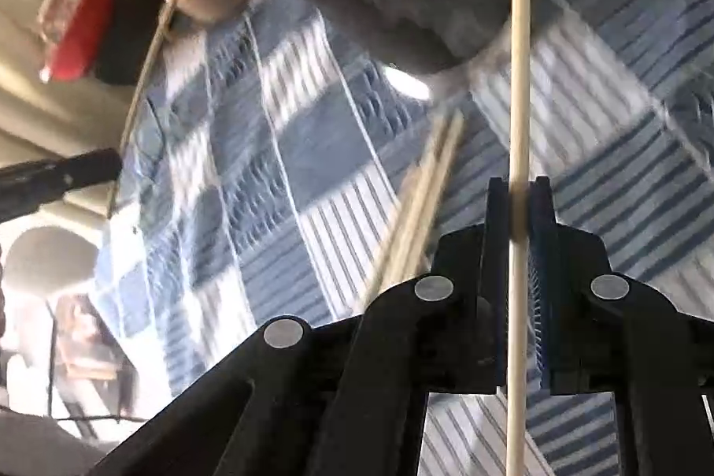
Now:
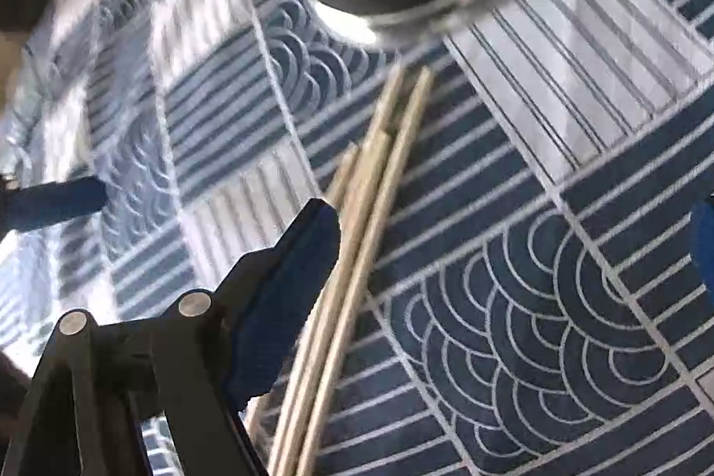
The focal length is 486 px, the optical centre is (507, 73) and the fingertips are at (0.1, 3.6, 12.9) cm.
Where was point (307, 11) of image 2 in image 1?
[378, 72]
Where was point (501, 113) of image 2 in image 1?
[506, 140]
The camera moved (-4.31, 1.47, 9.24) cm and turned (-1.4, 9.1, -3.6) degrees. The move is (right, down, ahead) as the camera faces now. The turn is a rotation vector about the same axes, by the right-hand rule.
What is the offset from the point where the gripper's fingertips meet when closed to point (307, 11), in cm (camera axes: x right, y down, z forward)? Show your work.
Match in image 1: (378, 72)
Lens distortion: too large to triangulate
Estimated depth ≈ 21.3 cm
Right of the camera ≈ -9.4 cm
Down from the camera ≈ -2.9 cm
From the fingertips = (right, down, depth) - fingertips = (-9.4, -2.9, 21.3) - (0.1, 3.6, 12.9) = (-9.5, -6.5, 8.4) cm
Between the fingers? no
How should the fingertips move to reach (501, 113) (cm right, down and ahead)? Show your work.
Match in image 1: (506, 140)
Lens distortion: small
Without the rotation = (506, 140) rotated by (1.4, -9.1, 3.6) degrees = (424, 126)
Disparity in x = 424 - 501 = -77 px
Pixels from centre = 424 - 507 = -83 px
Depth = (focal length * move right - pixels from centre * move ahead) / disparity = (486 * (-4.31) - (-83) * 9.24) / (-77) = (-2094.66 - (-766.92)) / (-77) = -1327.74 / (-77) = 17.2 cm
Right of the camera = (x - centre x) * depth / focal length = (501 - 507) * 17.2 / 486 = -0.2 cm
Down from the camera = (y - centre y) * depth / focal length = (113 - 73) * 17.2 / 486 = 1.4 cm
From the fingertips = (right, down, depth) - fingertips = (-0.2, 1.4, 17.2) - (0.1, 3.6, 12.9) = (-0.3, -2.2, 4.3) cm
Between the fingers? no
